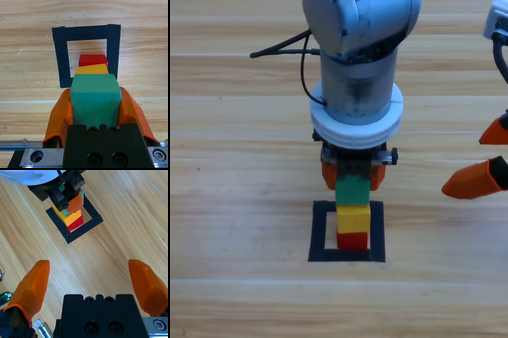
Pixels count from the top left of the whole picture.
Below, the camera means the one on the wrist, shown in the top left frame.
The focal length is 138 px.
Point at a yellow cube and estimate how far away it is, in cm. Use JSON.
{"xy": [92, 69], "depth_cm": 16.8}
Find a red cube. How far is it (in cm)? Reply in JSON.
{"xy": [93, 59], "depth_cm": 19.7}
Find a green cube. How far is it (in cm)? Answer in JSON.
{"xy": [95, 99], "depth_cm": 11.3}
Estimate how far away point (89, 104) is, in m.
0.12
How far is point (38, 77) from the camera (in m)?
0.24
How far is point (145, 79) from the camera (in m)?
0.24
